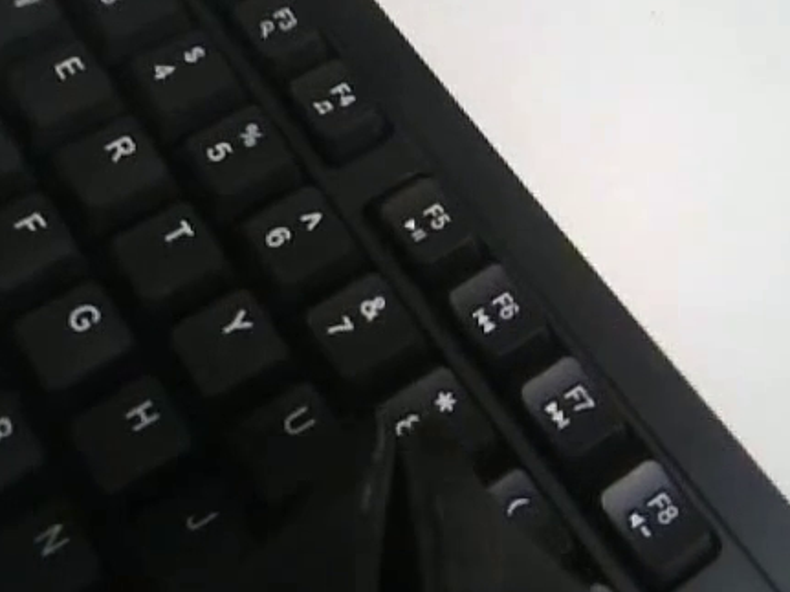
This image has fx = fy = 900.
Range to the keyboard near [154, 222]? Answer in a sentence.
Answer:
It's roughly 0.147 m from the lens.
how about the keyboard, up or down from the gripper axis in the gripper cam? Tell me briefly.
Answer:
In the picture, up.
teleop check: sideways distance from claw to the keyboard? Tell me briefly.
Answer:
0.038 m to the left or so.
